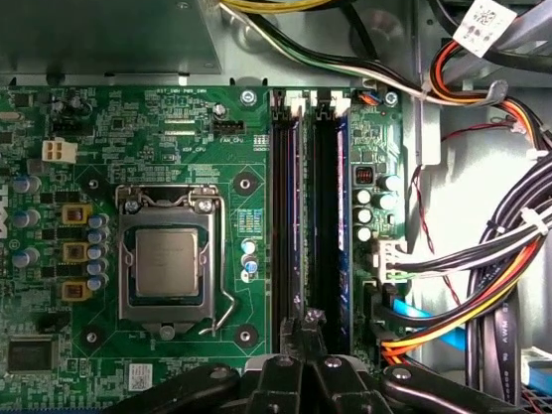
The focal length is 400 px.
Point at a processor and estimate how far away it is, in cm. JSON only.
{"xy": [164, 259], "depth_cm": 18.9}
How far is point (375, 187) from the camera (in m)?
0.20
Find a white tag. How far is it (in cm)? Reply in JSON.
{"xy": [483, 26], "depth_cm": 12.9}
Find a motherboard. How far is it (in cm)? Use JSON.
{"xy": [160, 136], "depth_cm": 19.7}
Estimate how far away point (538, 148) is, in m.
0.16
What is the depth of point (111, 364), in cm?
19.1
